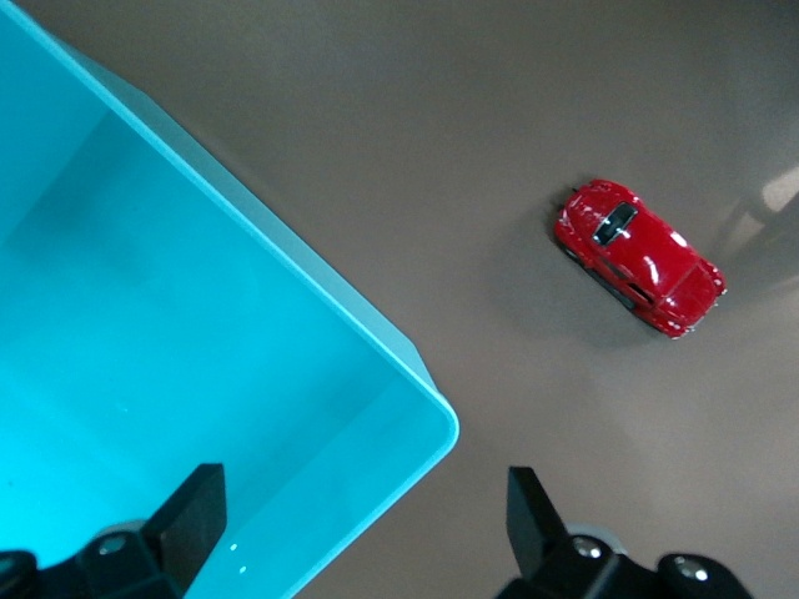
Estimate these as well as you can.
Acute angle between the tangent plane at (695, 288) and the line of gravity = 81°
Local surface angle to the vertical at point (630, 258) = 76°
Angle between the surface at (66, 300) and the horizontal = 0°
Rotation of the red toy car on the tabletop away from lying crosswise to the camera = 39°
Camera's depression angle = 78°
